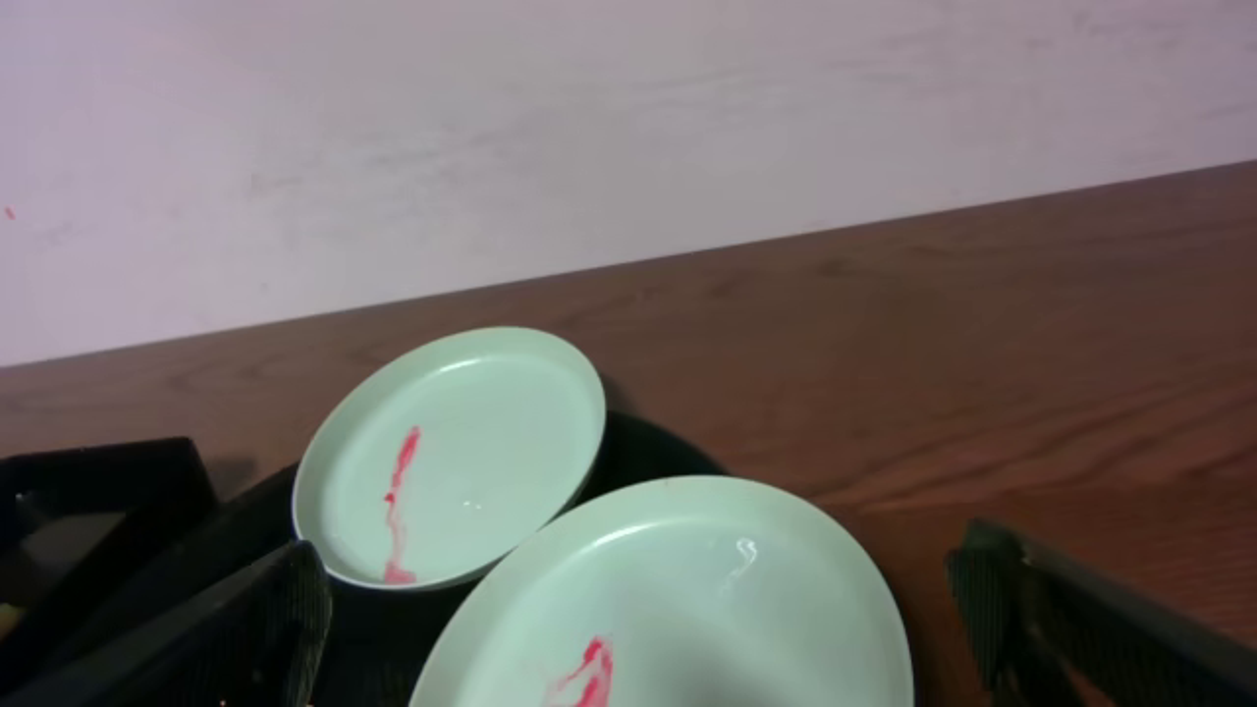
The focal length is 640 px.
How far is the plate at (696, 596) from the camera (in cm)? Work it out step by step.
Actual span ≈ 17.2 cm
Edge pixels: (474, 592), (888, 592)
Span in pixels = 888 - 474 = 414 px
Depth = focal length × actual span / span in pixels = 640 × 17.2 / 414 = 26.6 cm
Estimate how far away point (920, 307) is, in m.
0.456
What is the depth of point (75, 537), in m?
0.420
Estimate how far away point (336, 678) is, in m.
0.282
